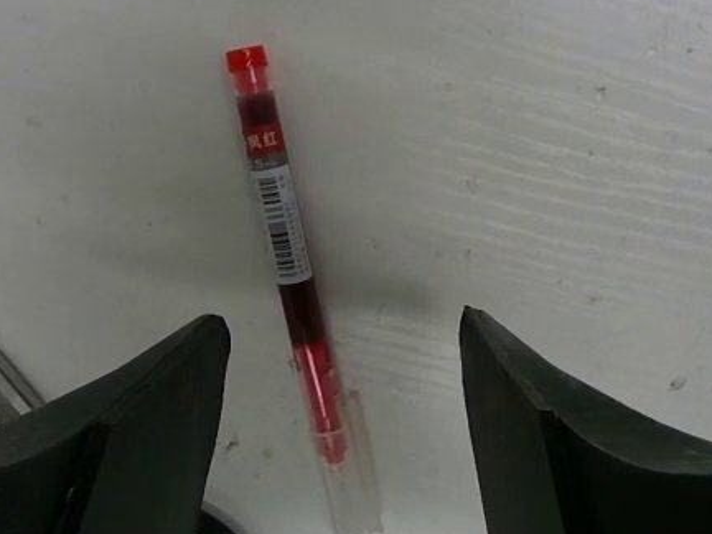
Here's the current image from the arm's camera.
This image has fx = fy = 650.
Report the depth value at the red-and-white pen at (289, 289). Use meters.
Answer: 0.167
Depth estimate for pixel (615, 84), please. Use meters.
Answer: 0.149
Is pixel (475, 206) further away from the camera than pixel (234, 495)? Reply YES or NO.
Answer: NO
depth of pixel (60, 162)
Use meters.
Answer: 0.168
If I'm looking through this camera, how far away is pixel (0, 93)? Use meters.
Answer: 0.163
